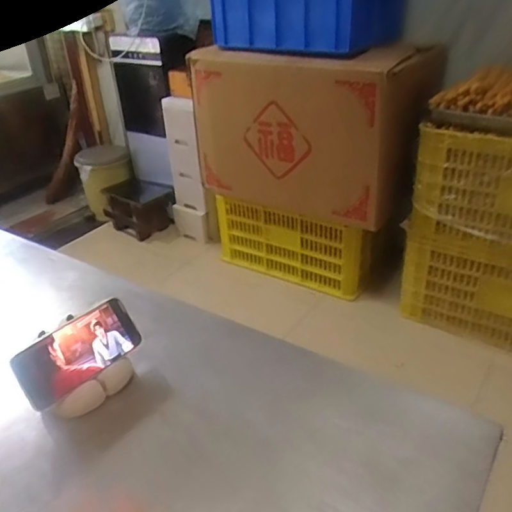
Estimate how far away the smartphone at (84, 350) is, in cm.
62.6
